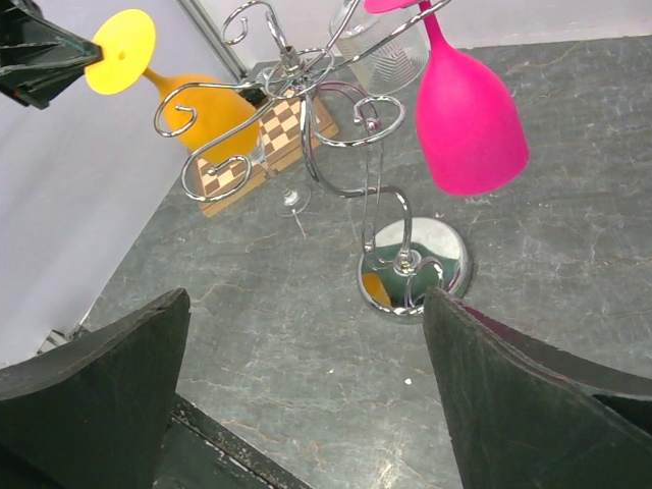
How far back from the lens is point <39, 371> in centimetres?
7.7 centimeters
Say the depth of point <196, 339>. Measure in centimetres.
67.3 centimeters
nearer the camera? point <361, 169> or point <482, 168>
point <482, 168>
